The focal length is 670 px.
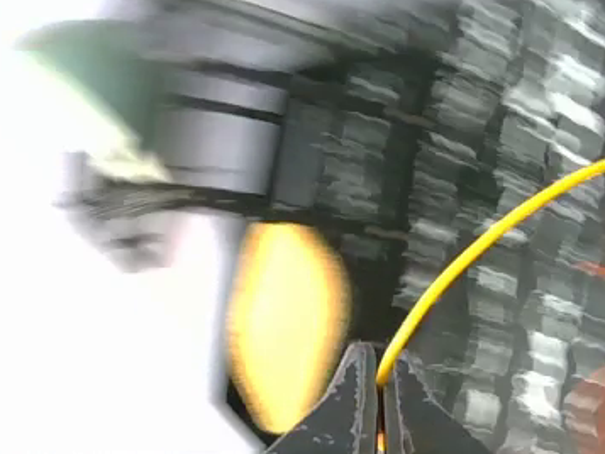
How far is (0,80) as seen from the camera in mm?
692

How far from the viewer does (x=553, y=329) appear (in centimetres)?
49.3

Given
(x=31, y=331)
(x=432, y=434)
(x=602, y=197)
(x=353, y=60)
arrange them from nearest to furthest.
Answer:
(x=432, y=434) < (x=602, y=197) < (x=31, y=331) < (x=353, y=60)

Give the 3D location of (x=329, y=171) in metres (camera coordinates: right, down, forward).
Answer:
(0.034, -0.066, 0.809)

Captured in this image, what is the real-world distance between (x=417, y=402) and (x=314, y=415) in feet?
0.054

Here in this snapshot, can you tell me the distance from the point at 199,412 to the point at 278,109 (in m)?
0.384

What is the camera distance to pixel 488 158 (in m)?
0.590

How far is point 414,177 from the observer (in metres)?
0.675

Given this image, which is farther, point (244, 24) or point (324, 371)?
point (244, 24)

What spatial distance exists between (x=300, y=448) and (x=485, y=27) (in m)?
0.607

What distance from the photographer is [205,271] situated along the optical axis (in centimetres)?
81.1

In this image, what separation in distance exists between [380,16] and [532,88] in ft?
0.692

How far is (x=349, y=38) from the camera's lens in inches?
31.67

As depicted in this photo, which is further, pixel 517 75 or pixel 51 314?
pixel 51 314

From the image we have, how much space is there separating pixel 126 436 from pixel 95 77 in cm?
44.6

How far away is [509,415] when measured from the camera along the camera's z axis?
0.515 meters

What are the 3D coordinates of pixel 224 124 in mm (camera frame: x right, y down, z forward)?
(-85, -114, 771)

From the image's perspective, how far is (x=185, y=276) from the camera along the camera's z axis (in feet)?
2.628

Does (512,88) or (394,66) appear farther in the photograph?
(394,66)

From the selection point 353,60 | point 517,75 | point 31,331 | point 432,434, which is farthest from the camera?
point 353,60

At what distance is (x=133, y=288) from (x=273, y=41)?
329mm

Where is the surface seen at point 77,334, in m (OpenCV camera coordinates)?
(-0.246, 0.120, 0.761)

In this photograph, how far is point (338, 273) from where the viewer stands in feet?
2.306
